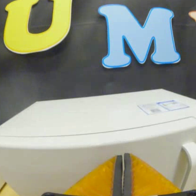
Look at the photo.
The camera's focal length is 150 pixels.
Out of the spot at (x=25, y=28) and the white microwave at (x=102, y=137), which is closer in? The white microwave at (x=102, y=137)
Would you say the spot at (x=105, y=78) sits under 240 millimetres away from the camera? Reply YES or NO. NO
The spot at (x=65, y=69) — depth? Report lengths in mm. 556 millimetres
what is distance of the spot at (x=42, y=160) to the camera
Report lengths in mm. 166 millimetres
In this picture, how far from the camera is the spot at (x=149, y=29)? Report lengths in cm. 55.3 centimetres
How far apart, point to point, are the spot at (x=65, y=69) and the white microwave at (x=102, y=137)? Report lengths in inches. 17.3 inches
